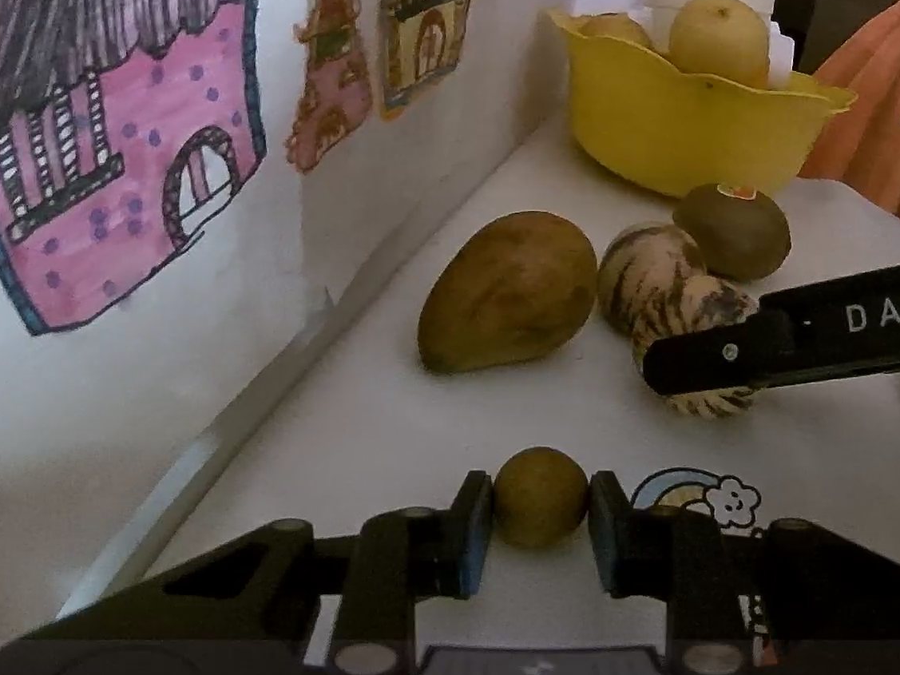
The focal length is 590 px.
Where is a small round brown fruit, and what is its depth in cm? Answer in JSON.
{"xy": [541, 498], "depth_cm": 14.3}
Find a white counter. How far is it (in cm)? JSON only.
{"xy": [375, 470], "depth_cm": 17.0}
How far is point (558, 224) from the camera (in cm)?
21.1
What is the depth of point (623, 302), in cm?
23.4
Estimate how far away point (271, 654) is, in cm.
5.6
